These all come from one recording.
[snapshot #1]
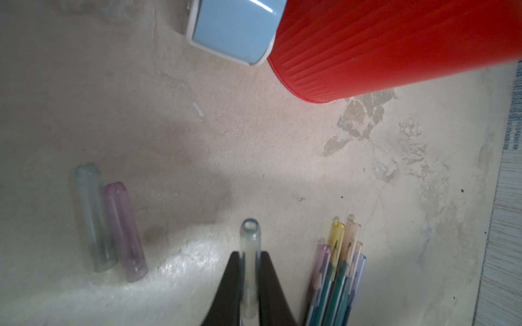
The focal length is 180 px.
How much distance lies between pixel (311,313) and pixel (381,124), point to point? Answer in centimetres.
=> 17.9 cm
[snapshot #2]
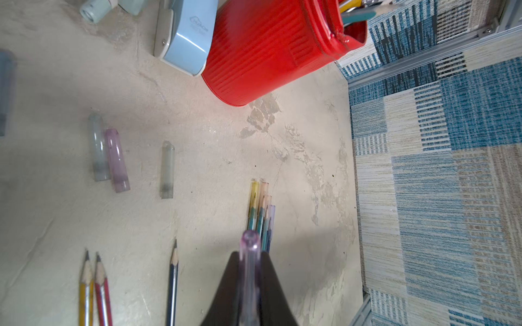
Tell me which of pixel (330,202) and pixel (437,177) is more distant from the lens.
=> pixel (437,177)
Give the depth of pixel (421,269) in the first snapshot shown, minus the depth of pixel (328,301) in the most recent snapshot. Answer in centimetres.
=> -13.6 cm
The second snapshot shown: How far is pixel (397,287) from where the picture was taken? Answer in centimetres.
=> 55.7 cm
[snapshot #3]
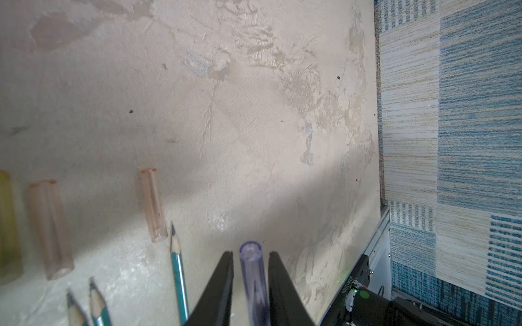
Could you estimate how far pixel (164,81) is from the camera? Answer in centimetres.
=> 13.0 cm
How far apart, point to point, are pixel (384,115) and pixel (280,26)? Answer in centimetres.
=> 42.2 cm
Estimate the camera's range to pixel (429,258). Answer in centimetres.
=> 49.0 cm
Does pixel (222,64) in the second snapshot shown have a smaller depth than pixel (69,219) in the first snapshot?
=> no
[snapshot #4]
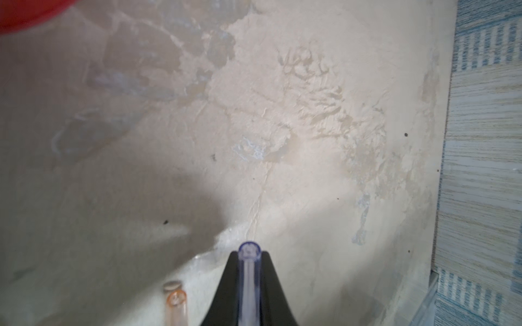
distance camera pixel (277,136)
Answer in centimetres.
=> 12.5 cm
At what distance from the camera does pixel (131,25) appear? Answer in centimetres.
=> 7.6 cm
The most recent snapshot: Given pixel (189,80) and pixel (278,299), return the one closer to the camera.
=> pixel (278,299)
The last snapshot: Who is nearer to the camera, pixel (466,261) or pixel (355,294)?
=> pixel (355,294)
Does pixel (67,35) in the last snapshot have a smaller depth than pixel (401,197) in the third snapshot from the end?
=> yes
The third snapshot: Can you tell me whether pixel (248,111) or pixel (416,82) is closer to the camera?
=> pixel (248,111)
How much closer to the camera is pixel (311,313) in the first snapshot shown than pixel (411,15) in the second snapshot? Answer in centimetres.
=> 34.5 cm
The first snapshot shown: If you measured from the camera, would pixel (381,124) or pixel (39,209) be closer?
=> pixel (39,209)
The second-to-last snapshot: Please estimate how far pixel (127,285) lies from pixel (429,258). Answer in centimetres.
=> 69.4 cm
